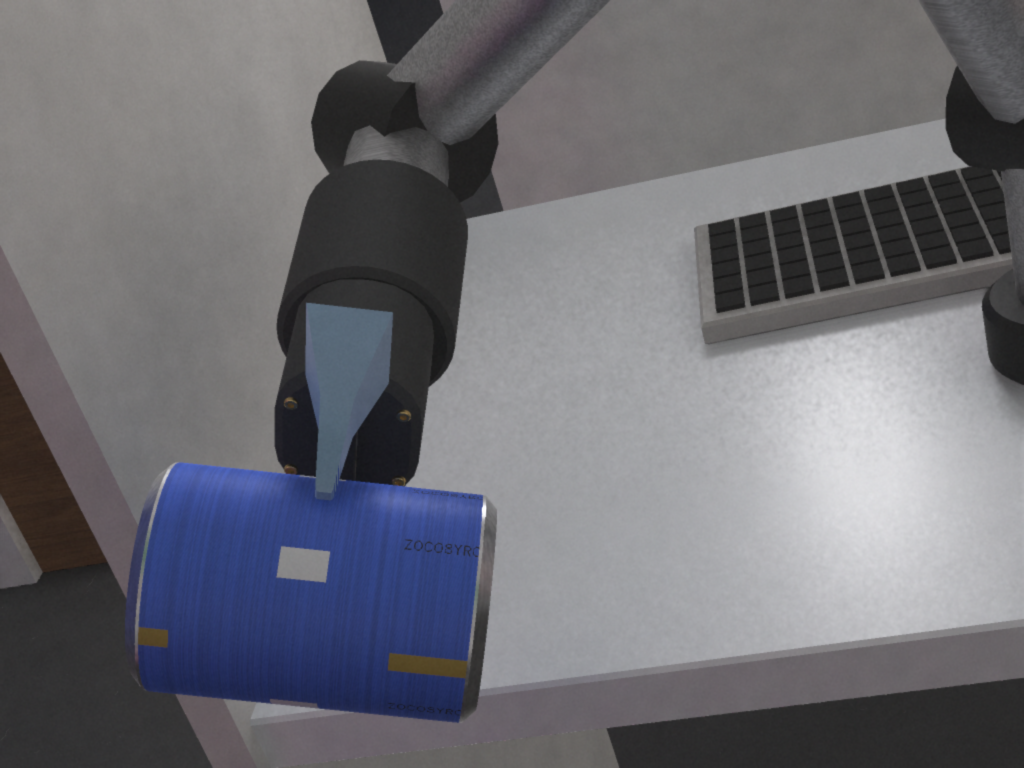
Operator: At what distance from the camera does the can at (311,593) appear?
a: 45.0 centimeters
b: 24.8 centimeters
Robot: a
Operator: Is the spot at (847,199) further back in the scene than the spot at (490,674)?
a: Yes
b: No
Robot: a
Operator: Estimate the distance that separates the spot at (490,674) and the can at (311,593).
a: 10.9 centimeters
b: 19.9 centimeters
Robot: b
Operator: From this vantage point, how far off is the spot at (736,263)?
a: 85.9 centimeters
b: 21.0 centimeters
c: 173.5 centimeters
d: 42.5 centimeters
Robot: a
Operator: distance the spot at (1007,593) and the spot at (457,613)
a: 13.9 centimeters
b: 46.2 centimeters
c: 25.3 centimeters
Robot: c
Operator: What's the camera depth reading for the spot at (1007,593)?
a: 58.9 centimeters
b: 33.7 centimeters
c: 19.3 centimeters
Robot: a
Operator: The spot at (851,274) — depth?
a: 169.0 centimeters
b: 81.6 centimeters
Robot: b
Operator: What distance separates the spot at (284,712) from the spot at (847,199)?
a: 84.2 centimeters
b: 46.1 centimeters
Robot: b
